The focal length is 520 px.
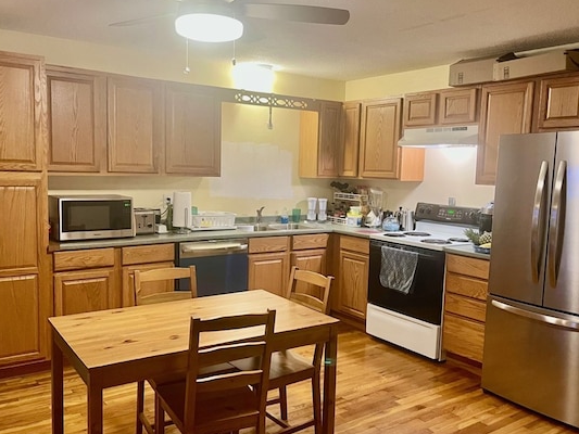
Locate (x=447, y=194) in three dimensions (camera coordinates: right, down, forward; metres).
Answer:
(1.40, -0.20, 4.61)

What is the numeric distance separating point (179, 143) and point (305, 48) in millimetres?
1282

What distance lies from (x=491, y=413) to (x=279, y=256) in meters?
2.14

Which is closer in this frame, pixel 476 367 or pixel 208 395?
pixel 208 395

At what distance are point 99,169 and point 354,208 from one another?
249 cm

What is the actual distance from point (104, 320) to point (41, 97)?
5.91 ft

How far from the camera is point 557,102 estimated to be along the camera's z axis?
11.4ft

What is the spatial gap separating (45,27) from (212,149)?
1518 mm

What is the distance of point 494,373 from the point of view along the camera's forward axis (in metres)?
3.39

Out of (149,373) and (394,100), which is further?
(394,100)

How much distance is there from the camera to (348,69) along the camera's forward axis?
4865 mm

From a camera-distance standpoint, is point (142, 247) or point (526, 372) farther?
point (142, 247)

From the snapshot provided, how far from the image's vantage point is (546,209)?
3025mm

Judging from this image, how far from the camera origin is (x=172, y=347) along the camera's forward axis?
81.7 inches

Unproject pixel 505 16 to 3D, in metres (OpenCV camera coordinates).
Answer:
(1.26, -1.17, 3.03)

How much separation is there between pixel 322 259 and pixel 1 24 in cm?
313

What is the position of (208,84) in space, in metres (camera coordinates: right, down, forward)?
(-0.73, -1.19, 4.68)

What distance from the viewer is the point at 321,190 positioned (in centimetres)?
564

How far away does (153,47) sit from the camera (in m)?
4.17

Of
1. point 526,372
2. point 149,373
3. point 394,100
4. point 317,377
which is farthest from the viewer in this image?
point 394,100

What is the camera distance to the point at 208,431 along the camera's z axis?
208cm

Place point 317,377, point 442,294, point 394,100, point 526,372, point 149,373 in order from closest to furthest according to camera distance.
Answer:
point 149,373 → point 317,377 → point 526,372 → point 442,294 → point 394,100

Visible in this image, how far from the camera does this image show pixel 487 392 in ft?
11.3
